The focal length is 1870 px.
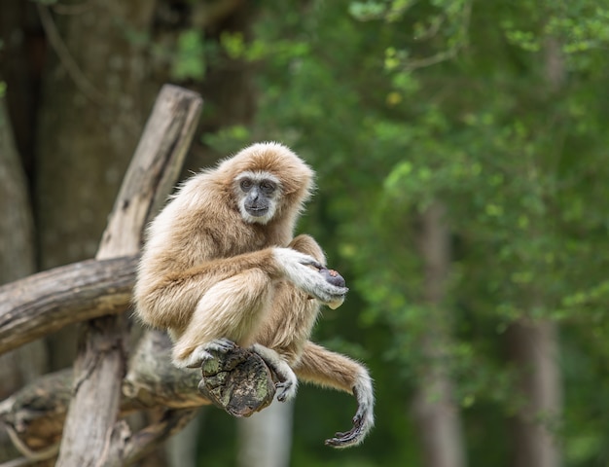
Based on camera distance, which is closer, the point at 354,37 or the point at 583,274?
the point at 583,274

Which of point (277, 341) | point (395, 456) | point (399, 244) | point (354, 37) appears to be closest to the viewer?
point (277, 341)

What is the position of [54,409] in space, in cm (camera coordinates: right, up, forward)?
(-200, -141, 1499)

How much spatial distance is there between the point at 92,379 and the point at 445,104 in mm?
10317

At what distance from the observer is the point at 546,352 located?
24.8m

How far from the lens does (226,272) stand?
436 inches

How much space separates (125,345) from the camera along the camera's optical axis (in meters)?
14.6

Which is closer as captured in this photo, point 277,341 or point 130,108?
point 277,341

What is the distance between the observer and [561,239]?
1987 centimetres

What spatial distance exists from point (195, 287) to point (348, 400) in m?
26.8

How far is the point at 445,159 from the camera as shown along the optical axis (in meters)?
20.1

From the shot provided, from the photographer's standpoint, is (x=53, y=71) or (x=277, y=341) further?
(x=53, y=71)

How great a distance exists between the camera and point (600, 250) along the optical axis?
1911cm

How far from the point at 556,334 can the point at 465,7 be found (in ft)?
47.2

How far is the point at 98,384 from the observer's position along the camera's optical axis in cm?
1410

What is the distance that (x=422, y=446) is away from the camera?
32.2 metres

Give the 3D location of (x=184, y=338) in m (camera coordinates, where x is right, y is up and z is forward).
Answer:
(-0.73, -0.63, 11.27)

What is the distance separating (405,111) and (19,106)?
17.1 feet

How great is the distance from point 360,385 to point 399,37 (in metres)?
9.09

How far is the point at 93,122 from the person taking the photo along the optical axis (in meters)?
20.9

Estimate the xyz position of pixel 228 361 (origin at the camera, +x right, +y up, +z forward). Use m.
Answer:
(-0.43, -0.72, 10.58)

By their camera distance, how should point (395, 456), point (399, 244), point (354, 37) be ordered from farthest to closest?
1. point (395, 456)
2. point (399, 244)
3. point (354, 37)

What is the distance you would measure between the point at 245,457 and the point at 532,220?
14647mm
